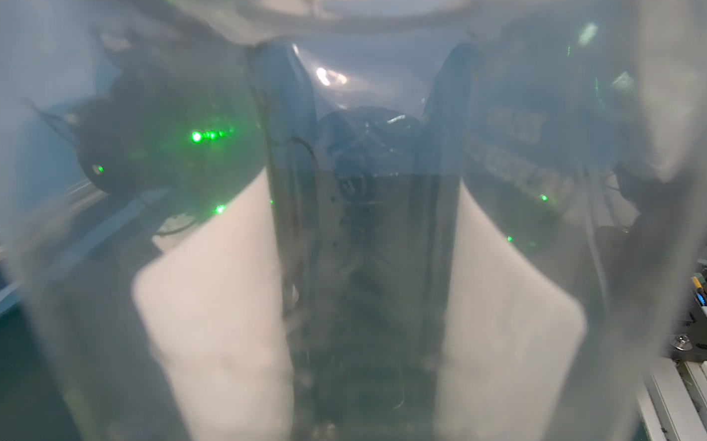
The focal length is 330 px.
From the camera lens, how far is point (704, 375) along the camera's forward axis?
0.267 m

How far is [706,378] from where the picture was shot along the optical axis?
0.866 ft

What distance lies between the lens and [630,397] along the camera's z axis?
255mm

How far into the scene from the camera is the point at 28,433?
28.0 cm

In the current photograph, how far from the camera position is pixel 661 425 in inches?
9.45

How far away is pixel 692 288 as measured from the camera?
11.91 inches

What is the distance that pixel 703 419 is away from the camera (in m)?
0.241

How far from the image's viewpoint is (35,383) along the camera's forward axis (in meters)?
0.320

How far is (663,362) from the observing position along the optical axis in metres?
0.279
